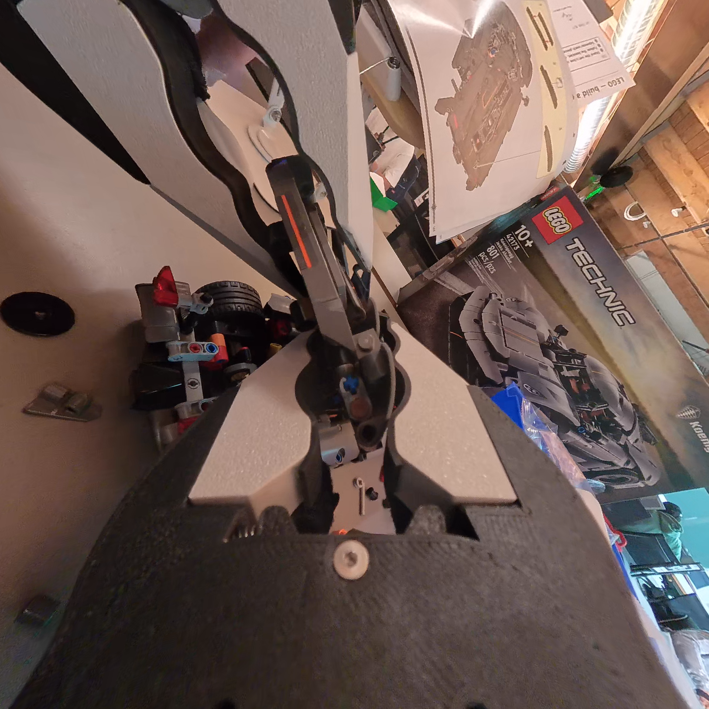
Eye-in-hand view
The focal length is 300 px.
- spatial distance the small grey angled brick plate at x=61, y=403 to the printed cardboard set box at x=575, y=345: 47.7 cm
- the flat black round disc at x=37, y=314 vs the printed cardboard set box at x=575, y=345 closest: the flat black round disc
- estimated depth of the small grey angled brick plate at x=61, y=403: 12.9 cm
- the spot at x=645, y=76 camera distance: 215.2 cm
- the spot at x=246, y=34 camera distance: 7.7 cm
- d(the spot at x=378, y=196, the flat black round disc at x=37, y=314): 217.0 cm
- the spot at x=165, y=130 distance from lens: 8.7 cm
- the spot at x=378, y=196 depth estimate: 201.3 cm
